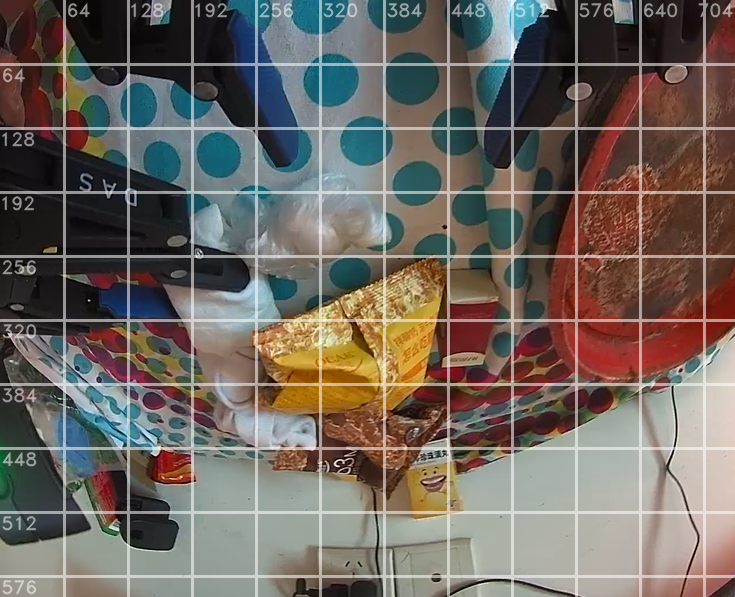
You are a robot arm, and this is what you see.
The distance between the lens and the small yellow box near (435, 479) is 30.6 centimeters.
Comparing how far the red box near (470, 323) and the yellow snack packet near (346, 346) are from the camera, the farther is the red box.
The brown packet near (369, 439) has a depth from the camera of 22.9 centimeters.
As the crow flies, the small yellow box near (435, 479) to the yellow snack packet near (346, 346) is 24.4 centimeters.
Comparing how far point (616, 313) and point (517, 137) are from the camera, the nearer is point (517, 137).
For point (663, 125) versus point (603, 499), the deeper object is point (603, 499).
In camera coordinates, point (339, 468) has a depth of 25.4 centimeters.
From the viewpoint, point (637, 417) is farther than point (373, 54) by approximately 22.4 centimeters.
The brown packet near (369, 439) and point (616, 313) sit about 18.7 centimeters from each other.
